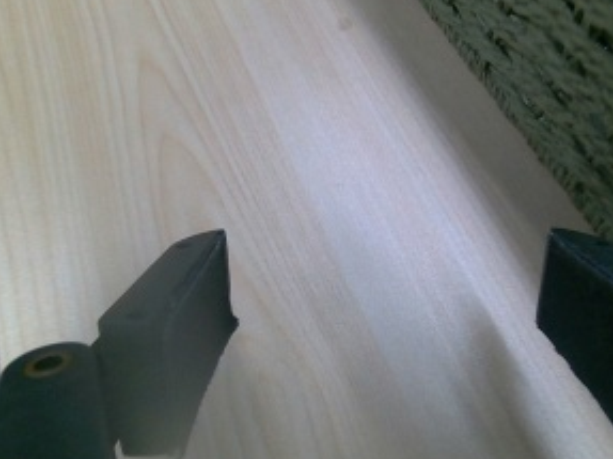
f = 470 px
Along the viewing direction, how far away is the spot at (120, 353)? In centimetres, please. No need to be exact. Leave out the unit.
7

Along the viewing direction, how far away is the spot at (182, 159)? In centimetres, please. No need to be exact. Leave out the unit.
17

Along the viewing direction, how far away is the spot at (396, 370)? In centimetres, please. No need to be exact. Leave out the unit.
13

